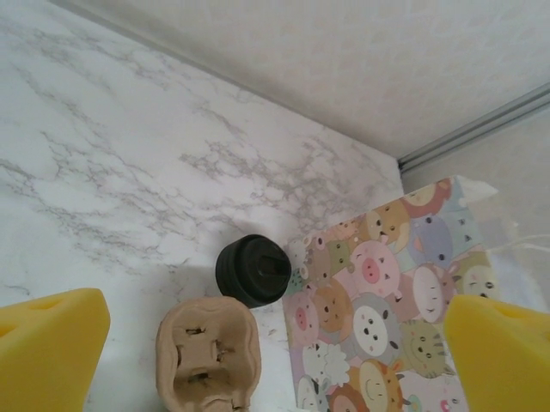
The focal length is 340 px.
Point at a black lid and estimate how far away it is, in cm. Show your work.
Position in the image: (253, 266)
Edge pixels: (220, 254), (286, 286)
Size in the image = sqrt((286 - 220)^2 + (286 - 254)^2) = 73 px
Actual size ≈ 9.1 cm
Depth = focal length * actual size / size in the image = 340 * 9.1 / 73 = 42.4 cm
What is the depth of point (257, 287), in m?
0.390
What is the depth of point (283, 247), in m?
0.505
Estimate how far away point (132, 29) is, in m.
0.473
